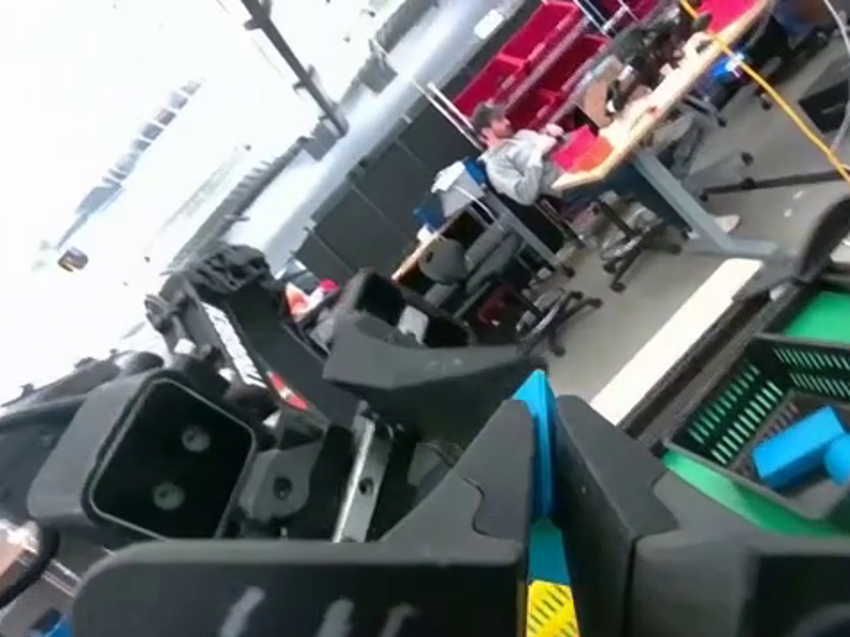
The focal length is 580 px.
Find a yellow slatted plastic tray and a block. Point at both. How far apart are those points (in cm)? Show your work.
Yellow slatted plastic tray: at (554, 598), depth ≈ 42.9 cm
Block: at (788, 455), depth ≈ 37.9 cm
Gap across the image ≈ 18.9 cm
Depth gap = 42.9 - 37.9 = 5.0 cm
Total distance = √(gap across the image² + depth gap²) = √(18.9² + 5.0²) = 19.6 cm
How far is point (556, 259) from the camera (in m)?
4.154
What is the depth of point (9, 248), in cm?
362.8
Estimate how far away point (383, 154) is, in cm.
435.1
